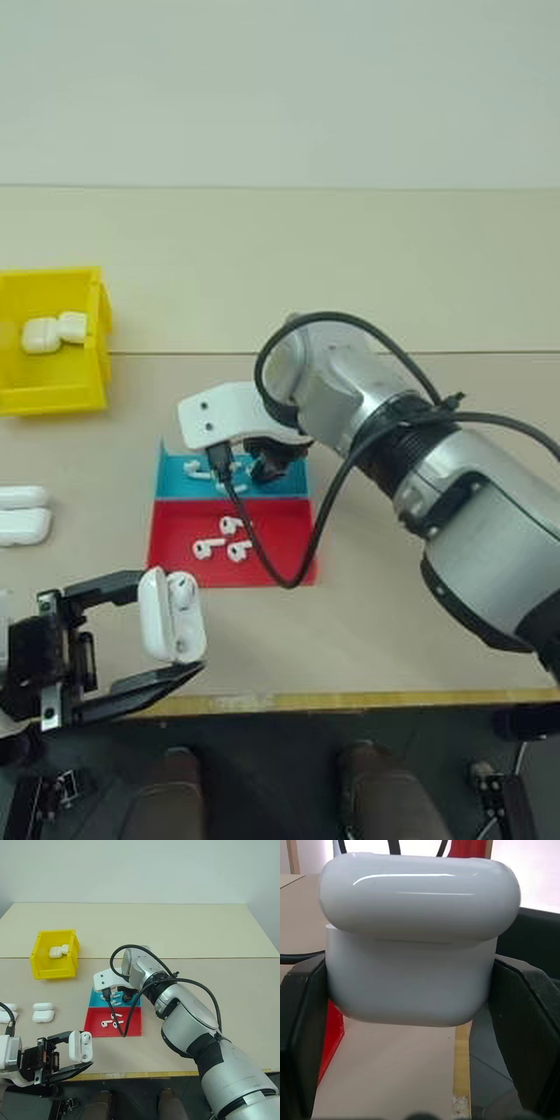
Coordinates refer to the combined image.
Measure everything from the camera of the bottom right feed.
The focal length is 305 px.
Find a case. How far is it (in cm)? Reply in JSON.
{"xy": [417, 936], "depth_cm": 7.6}
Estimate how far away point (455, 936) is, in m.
0.075
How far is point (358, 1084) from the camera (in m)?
0.203
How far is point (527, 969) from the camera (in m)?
0.077
